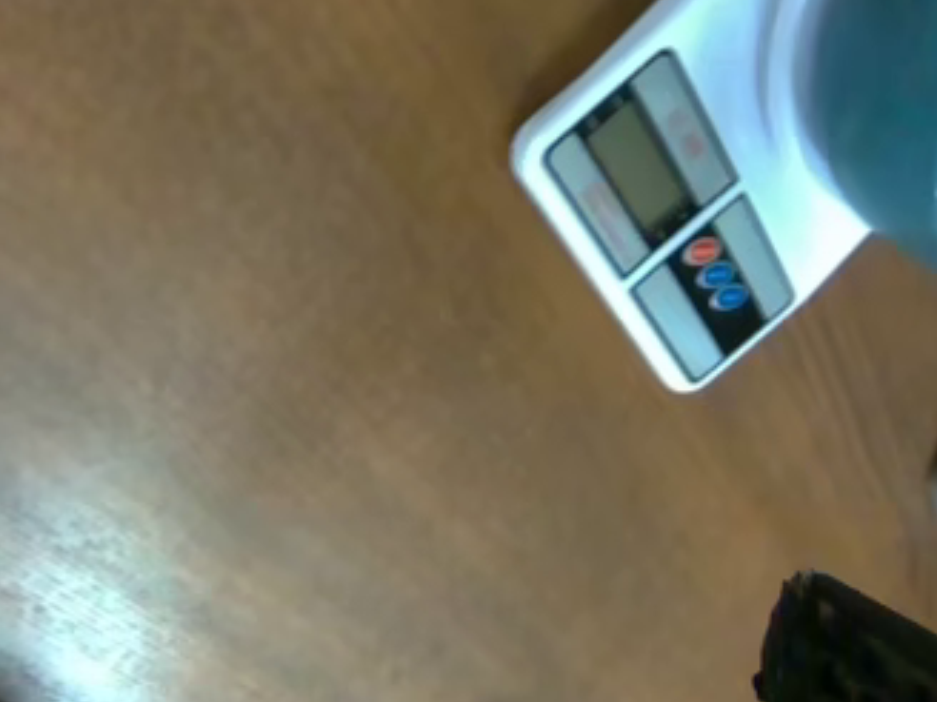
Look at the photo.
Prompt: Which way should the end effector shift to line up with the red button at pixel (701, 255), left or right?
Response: right

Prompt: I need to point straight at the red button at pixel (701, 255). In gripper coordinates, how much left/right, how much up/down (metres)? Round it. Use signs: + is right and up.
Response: 0.13, -0.07

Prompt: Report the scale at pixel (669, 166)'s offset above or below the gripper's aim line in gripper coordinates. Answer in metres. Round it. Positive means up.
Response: -0.03

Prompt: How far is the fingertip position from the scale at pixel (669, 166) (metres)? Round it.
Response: 0.27

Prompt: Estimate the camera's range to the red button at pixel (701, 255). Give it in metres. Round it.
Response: 0.35

